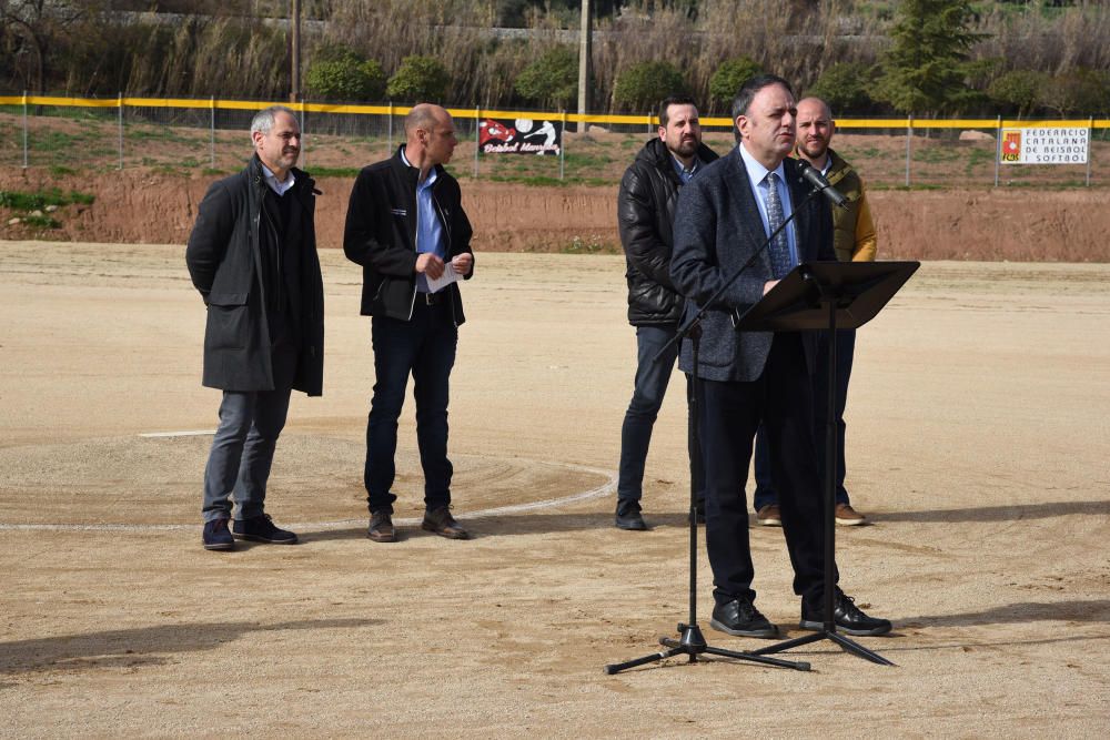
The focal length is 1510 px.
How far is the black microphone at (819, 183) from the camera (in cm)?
545.3
